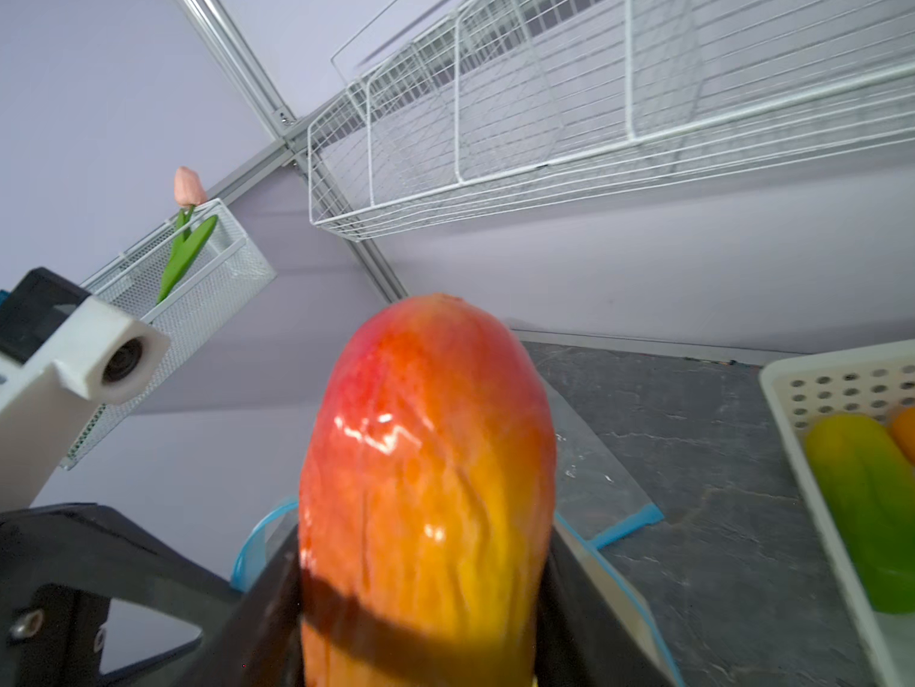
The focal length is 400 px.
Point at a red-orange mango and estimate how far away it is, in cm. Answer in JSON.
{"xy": [430, 453], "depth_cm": 6.7}
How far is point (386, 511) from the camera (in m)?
0.067
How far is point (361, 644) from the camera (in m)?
0.067
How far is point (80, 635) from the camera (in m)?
0.111
